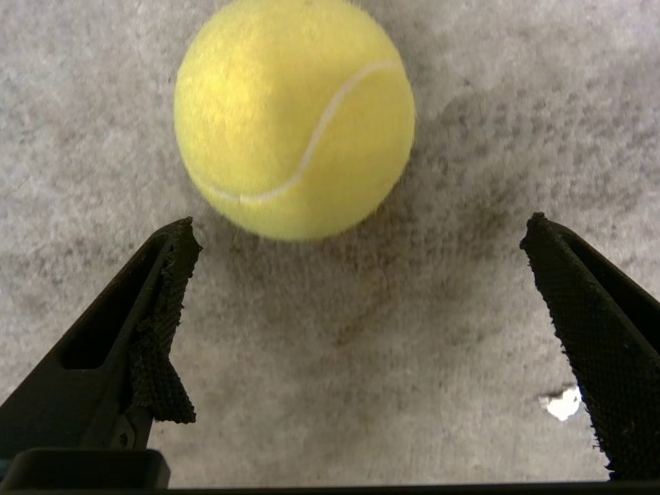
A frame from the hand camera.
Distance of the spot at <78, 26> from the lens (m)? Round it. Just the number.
0.13
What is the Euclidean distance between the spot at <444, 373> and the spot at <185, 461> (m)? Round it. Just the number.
0.13
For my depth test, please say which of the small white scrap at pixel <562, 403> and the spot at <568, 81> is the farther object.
small white scrap at pixel <562, 403>
